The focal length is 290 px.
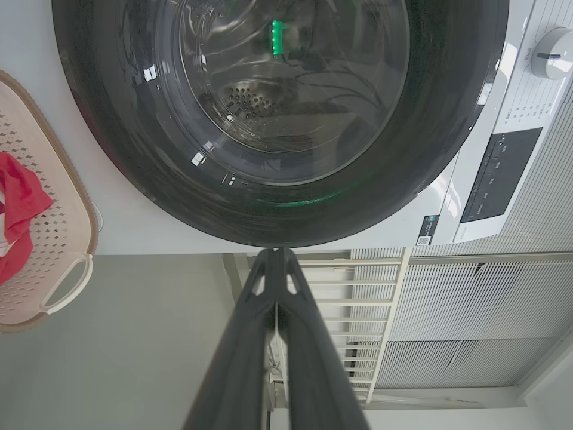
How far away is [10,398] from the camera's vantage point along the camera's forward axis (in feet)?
1.535

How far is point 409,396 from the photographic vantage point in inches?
99.57

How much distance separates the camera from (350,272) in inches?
70.96

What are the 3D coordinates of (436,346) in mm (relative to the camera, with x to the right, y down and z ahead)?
(1177, 1030, 2239)

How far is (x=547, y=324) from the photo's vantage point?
206.6 cm

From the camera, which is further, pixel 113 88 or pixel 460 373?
pixel 460 373

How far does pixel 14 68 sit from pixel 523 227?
2.131 m

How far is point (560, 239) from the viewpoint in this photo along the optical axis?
1675 mm

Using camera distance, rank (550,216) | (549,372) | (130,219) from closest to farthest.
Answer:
(130,219) → (550,216) → (549,372)

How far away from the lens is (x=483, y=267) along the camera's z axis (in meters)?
1.807

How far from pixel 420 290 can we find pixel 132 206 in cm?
191.7

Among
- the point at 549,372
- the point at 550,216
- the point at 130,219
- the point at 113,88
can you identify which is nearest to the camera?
the point at 113,88

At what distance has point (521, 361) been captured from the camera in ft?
7.567

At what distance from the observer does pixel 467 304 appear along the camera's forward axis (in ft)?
6.498

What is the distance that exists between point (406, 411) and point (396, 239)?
2659 millimetres

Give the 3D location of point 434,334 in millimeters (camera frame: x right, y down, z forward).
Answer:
(1113, 905, 2160)

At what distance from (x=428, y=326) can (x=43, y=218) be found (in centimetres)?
235.1

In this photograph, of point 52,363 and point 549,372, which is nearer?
point 52,363

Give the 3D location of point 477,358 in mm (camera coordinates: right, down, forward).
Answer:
(1549, 1158, 2299)

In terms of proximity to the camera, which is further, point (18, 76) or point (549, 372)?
point (549, 372)

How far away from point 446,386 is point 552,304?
1.174 metres

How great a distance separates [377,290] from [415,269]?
0.868 ft

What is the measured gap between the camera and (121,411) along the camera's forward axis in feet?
2.569
